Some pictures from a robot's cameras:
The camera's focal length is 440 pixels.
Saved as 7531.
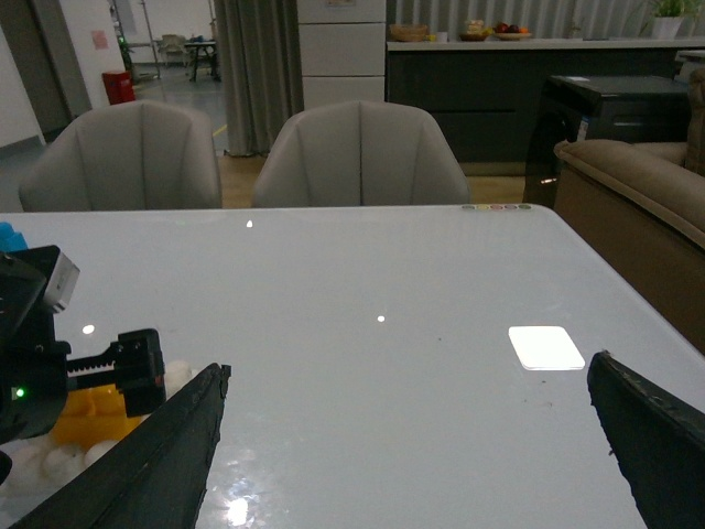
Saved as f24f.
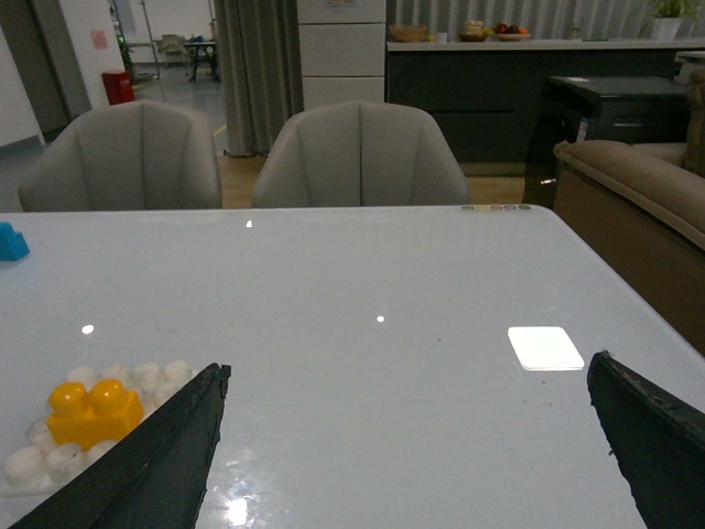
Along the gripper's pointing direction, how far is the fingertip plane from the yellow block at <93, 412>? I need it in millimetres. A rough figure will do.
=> roughly 180 mm
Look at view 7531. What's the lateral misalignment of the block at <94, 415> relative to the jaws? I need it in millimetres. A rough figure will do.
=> 217 mm to the left
